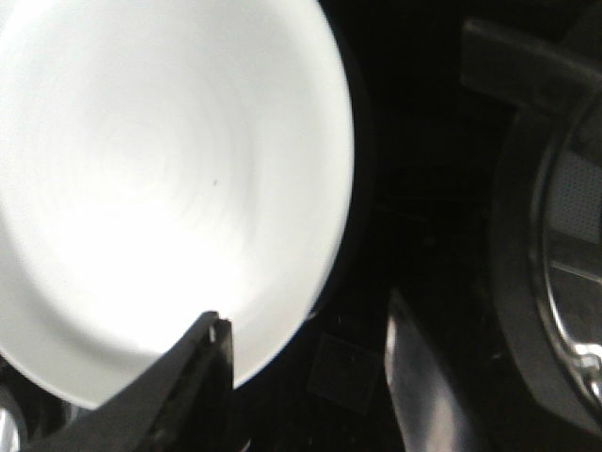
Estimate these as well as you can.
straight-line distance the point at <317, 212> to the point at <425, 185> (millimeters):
38
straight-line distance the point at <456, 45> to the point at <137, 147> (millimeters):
127
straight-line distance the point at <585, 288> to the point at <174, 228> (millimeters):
144
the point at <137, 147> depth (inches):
7
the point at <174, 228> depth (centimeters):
19
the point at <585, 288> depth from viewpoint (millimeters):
137
